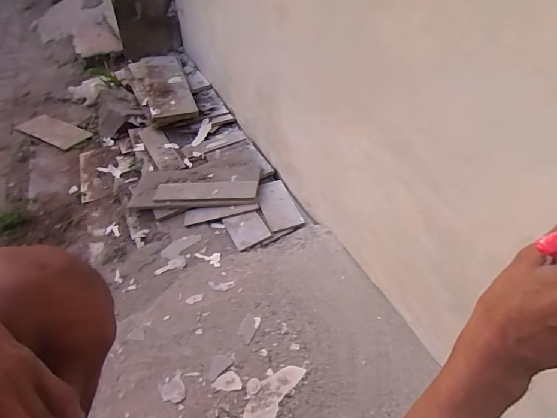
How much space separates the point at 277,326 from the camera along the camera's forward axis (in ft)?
2.386

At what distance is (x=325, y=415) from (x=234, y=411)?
0.481 feet

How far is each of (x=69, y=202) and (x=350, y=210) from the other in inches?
34.18

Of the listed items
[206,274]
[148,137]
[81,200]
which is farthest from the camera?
[148,137]

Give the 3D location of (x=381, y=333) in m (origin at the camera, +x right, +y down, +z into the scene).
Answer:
(0.189, 0.227, 0.699)

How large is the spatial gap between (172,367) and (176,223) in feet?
1.368

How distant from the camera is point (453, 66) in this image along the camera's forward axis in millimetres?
452

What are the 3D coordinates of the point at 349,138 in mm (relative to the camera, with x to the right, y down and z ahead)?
(129, -128, 696)

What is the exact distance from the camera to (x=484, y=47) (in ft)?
1.354

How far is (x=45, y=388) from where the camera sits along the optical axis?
24.6cm

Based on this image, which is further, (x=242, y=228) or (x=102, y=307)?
(x=242, y=228)

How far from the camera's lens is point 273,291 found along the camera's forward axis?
0.786 metres

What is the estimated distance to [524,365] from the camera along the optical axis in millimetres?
252

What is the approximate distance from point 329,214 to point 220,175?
37.2 cm

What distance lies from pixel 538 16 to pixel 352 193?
0.428 metres

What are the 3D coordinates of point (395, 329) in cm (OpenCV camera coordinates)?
(21.5, 22.1, 70.0)

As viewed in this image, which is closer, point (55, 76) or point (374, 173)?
point (374, 173)

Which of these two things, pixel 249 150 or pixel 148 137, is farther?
pixel 148 137

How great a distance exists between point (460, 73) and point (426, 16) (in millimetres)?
82

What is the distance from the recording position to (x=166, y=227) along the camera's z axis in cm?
100.7

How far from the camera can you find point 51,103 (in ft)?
5.590

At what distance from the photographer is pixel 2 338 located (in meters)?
0.243

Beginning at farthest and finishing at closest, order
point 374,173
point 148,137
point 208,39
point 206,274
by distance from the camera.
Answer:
point 208,39 > point 148,137 > point 206,274 > point 374,173
